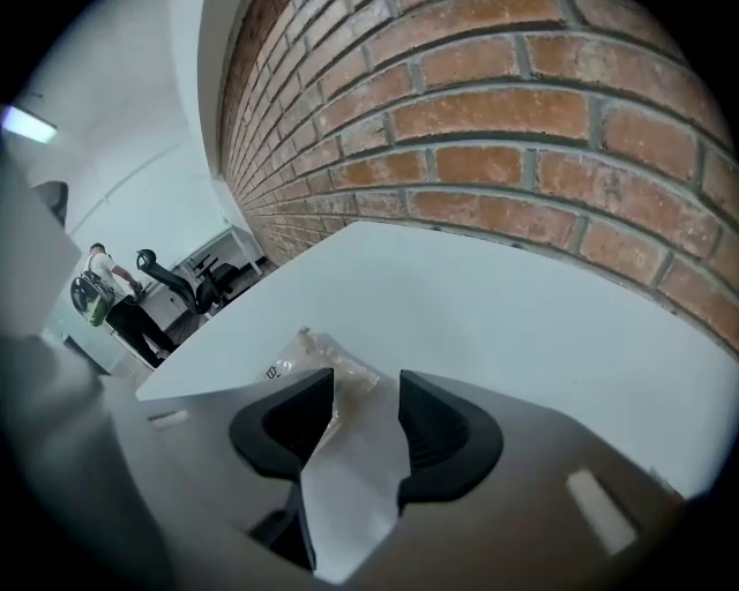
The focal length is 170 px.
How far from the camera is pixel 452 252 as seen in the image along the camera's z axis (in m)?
0.20

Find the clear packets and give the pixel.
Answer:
(310, 361)

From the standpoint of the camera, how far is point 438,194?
0.700 ft

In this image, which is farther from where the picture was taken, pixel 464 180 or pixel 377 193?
pixel 377 193

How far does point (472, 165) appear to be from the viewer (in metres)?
0.15

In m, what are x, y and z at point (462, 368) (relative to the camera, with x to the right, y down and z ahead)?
(0.064, 0.053, 0.103)

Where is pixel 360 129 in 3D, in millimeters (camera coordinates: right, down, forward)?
(-12, -255, 217)

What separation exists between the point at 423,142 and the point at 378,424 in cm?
29.1

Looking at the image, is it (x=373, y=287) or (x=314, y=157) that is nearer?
(x=373, y=287)

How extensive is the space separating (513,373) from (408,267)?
5.80 inches

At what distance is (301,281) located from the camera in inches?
9.33

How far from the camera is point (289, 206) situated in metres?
0.60

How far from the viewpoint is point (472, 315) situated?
0.13 m

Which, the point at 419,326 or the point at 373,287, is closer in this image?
the point at 419,326

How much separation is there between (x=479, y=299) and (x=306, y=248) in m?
0.74

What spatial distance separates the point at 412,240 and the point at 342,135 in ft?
0.76

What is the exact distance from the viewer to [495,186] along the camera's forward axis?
0.499ft

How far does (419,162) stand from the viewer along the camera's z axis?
199 mm
